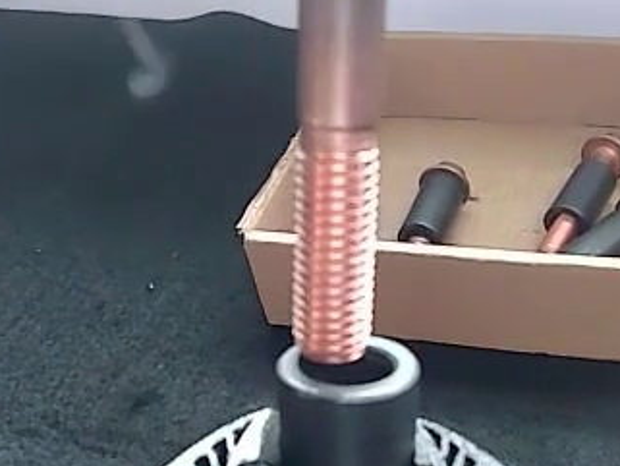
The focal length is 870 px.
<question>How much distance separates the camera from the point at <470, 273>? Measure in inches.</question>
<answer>around 10.7in</answer>
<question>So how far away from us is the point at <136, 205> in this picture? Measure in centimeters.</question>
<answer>around 40.0cm</answer>
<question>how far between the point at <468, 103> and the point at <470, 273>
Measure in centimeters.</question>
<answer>around 15.5cm</answer>
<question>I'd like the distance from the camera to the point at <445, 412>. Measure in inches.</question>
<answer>around 10.9in</answer>
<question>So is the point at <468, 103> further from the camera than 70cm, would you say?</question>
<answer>no</answer>
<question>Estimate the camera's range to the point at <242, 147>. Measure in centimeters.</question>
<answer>around 42.5cm</answer>
